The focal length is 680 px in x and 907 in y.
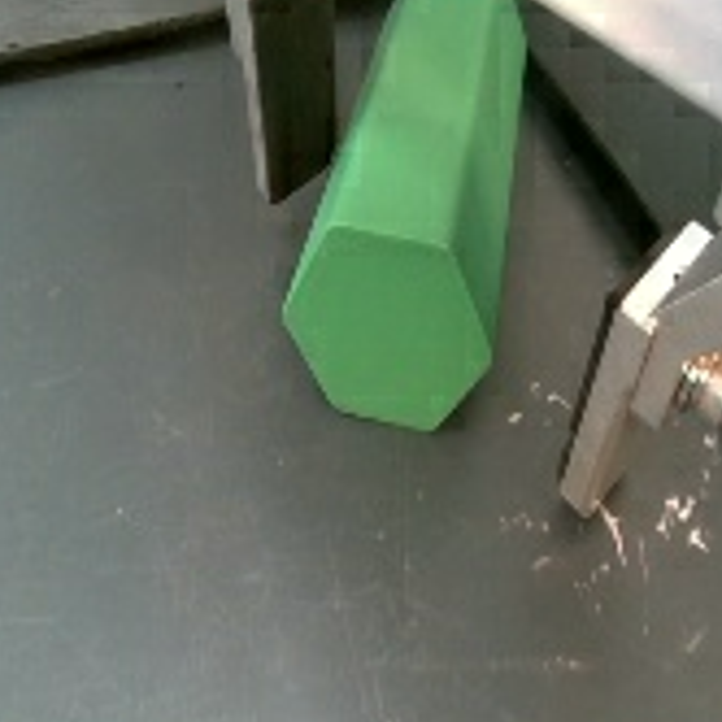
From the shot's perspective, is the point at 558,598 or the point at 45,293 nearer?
the point at 558,598

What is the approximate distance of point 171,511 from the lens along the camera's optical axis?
5.25 inches

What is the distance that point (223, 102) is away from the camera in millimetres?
221

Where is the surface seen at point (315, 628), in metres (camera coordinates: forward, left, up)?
(0.118, 0.008, -0.035)

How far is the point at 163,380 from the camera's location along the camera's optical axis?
154 millimetres

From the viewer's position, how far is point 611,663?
0.113m

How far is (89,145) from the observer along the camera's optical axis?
0.683 ft

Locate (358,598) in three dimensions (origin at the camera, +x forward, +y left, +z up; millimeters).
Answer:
(121, 0, -32)

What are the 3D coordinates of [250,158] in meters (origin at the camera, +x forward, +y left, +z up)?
(0.202, 0.032, 0.044)

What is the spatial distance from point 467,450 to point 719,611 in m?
0.052

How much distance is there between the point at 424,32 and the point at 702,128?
69 millimetres

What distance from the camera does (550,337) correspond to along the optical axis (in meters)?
0.158

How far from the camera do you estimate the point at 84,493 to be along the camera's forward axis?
5.37 inches

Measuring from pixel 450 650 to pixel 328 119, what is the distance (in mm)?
100

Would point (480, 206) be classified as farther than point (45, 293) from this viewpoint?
No

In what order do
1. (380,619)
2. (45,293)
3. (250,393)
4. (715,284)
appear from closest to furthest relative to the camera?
1. (715,284)
2. (380,619)
3. (250,393)
4. (45,293)

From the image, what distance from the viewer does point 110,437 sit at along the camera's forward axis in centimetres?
14.5

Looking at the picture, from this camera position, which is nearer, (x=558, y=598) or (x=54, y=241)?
(x=558, y=598)

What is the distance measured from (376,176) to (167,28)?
0.456 ft

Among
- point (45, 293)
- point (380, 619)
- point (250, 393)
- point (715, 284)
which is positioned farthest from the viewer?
point (45, 293)

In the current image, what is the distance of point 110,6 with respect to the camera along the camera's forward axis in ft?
0.755

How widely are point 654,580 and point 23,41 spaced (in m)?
0.219
